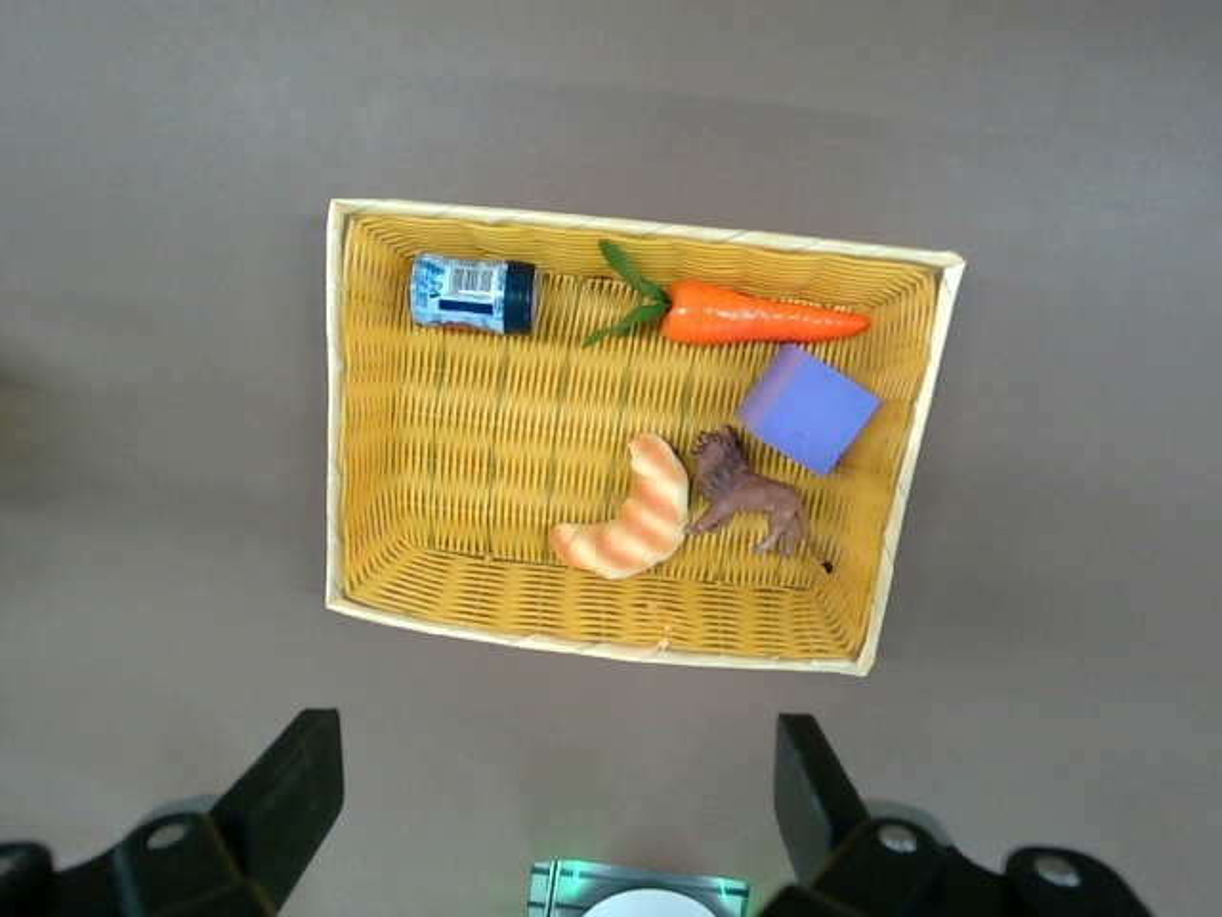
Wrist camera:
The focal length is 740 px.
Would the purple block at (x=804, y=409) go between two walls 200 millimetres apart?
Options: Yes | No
Yes
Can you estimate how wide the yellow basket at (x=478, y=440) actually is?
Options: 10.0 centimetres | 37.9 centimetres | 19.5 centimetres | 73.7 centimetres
37.9 centimetres
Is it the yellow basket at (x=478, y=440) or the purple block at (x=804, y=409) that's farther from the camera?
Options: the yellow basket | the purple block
the yellow basket
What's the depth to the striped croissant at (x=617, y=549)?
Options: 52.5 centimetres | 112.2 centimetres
52.5 centimetres
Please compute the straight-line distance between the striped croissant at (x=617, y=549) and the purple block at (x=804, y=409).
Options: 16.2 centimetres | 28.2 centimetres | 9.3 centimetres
16.2 centimetres
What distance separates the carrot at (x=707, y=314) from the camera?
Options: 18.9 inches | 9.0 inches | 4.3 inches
18.9 inches
